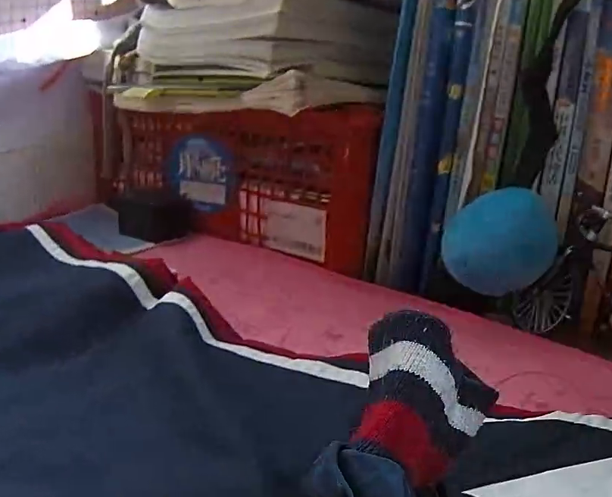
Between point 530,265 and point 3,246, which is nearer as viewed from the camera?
point 530,265

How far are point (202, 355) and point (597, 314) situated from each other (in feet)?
0.869

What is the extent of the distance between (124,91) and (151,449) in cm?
33.3

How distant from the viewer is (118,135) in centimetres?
55.7

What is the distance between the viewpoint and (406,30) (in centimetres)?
37.5

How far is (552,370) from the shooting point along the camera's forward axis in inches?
12.82

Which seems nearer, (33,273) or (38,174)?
(33,273)

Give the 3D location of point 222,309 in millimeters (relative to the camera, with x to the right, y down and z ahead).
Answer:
(-59, 41, 396)

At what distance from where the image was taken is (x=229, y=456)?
23.0 cm

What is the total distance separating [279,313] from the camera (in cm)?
39.1

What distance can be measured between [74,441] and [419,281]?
0.891 feet

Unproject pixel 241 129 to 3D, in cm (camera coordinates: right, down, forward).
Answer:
(-5.6, -10.3, 48.2)

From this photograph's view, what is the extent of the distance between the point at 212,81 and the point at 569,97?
0.843ft

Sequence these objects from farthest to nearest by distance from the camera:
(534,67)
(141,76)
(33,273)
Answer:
(141,76), (33,273), (534,67)

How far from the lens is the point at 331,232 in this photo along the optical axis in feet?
1.455

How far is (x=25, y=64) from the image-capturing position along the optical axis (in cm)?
48.6

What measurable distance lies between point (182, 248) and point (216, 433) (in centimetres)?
28.4

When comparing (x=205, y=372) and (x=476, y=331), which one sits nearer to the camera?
(x=205, y=372)

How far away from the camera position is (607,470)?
8.47 inches

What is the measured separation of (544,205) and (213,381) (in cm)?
22.9

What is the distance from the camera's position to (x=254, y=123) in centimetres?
47.0

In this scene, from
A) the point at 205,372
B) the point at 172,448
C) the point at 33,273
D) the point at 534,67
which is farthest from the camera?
the point at 33,273

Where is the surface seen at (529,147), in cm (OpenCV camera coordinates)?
(14.2, -7.1, 35.0)
